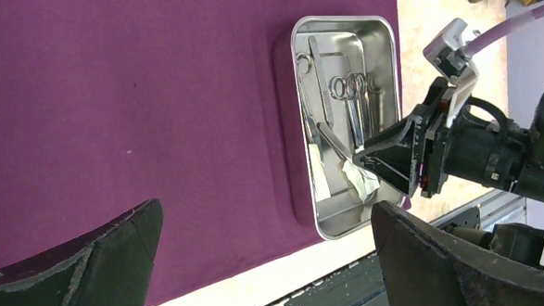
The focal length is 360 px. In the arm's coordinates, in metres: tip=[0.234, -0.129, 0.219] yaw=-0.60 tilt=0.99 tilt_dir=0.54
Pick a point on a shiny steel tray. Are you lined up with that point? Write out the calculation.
Shiny steel tray: at (349, 44)
Going straight down, the gripper lands at: (145, 183)
Offset right in the image ≈ 0.252 m
Offset up in the image ≈ 0.167 m
Image right, in the arm's axes = (cos(yaw), sin(yaw)) = (cos(-0.60), sin(-0.60)) = (0.825, -0.565)
Image up, in the arm's axes = (-sin(yaw), cos(yaw)) = (0.565, 0.825)
Move = offset right × image right + offset up × image up = 0.252 × (0.825, -0.565) + 0.167 × (0.565, 0.825) = (0.302, -0.005) m
New position = tip + move = (0.234, -0.129) + (0.302, -0.005) = (0.536, -0.134) m
Length of the move = √(0.302² + (-0.005)²) = 0.302 m
Lined up (within 0.02 m)? 0.302 ≥ 0.02, so no
